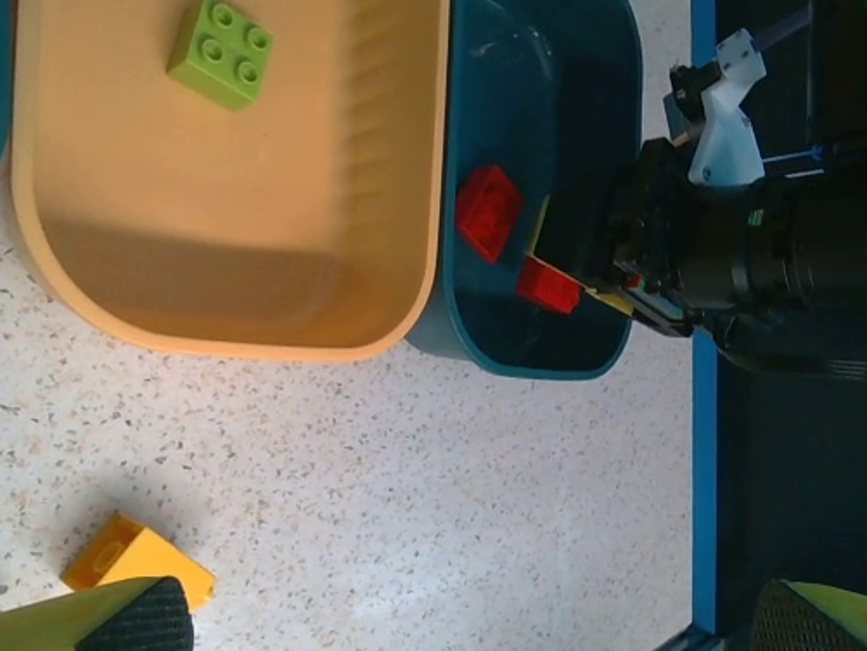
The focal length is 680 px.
Input: On a round trip from its current spot to the green brick @ <222, 52> and back, does the gripper's return leg head left in the camera view?
Output: No
Input: For the green brick @ <222, 52> to switch to the other side of the gripper, must it move left or right in the camera's view?
Output: Right
